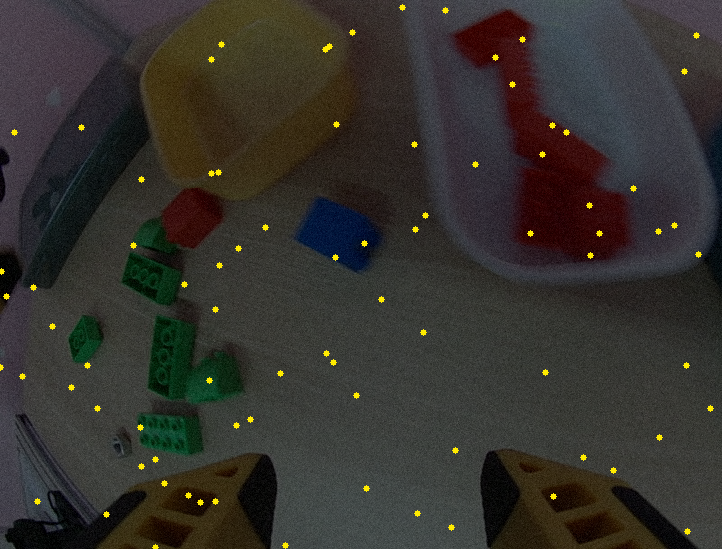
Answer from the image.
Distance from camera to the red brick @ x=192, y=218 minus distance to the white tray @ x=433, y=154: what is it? 85 mm
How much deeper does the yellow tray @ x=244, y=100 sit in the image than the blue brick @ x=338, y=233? 85 mm
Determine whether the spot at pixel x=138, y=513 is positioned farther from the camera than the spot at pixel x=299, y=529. no
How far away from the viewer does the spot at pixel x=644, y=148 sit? 195 mm
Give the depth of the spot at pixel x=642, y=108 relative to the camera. 184 mm
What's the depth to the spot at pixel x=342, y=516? 225 mm
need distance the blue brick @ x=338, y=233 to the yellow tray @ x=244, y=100 194 mm
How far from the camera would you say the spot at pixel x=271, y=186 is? 285 mm
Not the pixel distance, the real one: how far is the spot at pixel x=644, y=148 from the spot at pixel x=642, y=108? 29 mm
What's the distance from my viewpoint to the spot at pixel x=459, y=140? 241 mm
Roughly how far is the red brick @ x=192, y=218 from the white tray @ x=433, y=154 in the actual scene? 190 mm
